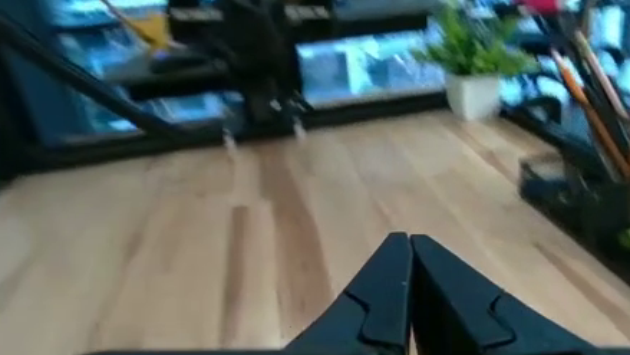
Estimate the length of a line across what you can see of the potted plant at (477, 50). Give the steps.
Real span ≈ 13.4 cm
Endpoints: (446, 89), (503, 19)
Span in pixels = sqrt((503 - 446)^2 + (89 - 19)^2) = 90 px
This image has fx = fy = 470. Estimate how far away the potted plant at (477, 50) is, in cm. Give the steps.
Depth = focal length * real span / span in pixels = 470 * 13.4 / 90 = 70.0 cm
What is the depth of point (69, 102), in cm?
73.7
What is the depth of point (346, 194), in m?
0.530
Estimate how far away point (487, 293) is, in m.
0.074
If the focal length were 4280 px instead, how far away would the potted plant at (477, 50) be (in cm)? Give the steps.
Depth = focal length * real span / span in pixels = 4280 * 13.4 / 90 = 637.2 cm
